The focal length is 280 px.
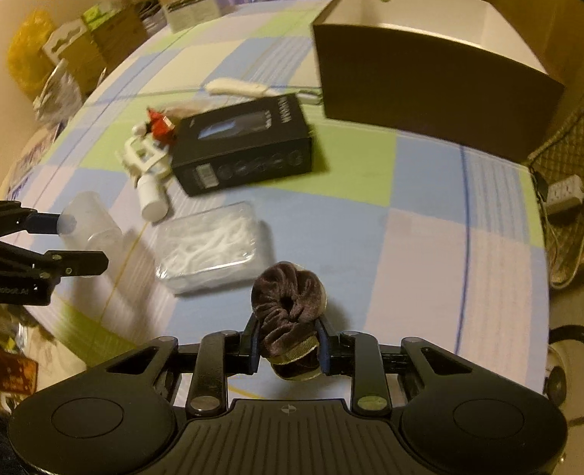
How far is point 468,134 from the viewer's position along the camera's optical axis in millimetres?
247

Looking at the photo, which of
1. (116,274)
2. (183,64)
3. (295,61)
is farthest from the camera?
(183,64)

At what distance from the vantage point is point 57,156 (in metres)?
0.39

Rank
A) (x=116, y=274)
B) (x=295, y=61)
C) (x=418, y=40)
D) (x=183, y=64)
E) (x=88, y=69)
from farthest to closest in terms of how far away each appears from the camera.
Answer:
1. (x=88, y=69)
2. (x=183, y=64)
3. (x=295, y=61)
4. (x=116, y=274)
5. (x=418, y=40)

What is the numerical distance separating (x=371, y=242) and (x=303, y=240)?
0.181 ft

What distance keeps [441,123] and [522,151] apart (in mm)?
102

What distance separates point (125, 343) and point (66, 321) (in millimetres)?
95

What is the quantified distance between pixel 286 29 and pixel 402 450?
1.996ft

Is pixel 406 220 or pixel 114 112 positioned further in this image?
pixel 114 112

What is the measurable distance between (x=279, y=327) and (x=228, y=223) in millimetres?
112

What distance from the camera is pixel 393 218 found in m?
0.23

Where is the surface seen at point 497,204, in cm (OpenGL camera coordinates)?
(19.9, 3.5, -22.4)

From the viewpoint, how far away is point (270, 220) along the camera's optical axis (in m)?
0.25

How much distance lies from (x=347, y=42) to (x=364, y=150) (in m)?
0.11

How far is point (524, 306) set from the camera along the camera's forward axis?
0.573 feet

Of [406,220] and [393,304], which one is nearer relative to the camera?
[393,304]

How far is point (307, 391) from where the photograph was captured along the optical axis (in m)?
0.18

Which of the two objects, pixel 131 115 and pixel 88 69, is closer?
pixel 131 115

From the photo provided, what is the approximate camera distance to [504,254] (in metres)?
0.20

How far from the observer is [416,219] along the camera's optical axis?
0.749 ft

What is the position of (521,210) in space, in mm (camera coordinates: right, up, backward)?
(231, 31, -217)

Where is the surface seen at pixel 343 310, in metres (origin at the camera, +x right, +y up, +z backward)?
(0.038, -0.053, -0.201)

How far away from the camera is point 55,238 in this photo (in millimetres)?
282
